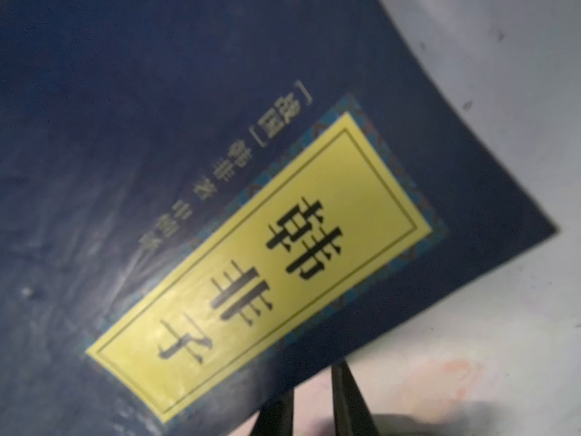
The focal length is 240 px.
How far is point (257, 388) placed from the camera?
77 mm

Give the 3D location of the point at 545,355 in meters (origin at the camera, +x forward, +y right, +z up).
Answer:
(0.113, 0.126, -0.063)

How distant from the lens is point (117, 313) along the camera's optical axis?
6.4cm

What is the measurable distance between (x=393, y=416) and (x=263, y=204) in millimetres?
122

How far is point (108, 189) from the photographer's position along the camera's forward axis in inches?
2.25

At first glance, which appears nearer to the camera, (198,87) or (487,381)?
(198,87)

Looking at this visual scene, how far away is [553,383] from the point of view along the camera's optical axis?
12.1cm

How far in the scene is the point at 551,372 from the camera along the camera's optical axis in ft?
0.386

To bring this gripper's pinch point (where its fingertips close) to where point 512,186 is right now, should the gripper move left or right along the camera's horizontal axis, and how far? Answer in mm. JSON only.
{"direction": "right", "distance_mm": 65}

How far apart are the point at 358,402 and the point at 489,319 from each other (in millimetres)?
76

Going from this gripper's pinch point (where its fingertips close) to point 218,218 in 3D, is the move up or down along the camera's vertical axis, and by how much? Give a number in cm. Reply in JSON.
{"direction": "up", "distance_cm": 5.2}

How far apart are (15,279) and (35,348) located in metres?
0.018

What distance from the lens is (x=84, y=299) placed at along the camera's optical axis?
2.47 inches

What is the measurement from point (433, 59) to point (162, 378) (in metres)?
0.112

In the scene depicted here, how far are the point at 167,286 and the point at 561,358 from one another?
0.182 meters

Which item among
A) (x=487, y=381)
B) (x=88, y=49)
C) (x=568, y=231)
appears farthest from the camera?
(x=487, y=381)

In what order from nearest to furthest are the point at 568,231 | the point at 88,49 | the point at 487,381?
1. the point at 88,49
2. the point at 568,231
3. the point at 487,381

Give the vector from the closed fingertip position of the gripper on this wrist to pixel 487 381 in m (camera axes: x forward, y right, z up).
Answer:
(0.021, 0.087, -0.023)

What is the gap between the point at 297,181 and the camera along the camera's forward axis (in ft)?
0.192

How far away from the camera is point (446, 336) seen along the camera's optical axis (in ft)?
0.334

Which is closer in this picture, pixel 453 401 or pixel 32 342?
pixel 32 342

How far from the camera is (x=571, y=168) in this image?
0.260 ft

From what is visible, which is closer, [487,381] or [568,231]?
[568,231]

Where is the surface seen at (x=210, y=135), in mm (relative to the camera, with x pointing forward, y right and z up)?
(55, -18, 17)

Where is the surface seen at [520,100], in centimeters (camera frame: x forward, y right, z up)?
(7.0, 6.9, 3.3)

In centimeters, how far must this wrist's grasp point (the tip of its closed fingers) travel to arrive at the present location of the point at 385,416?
5.7

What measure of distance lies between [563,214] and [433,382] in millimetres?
85
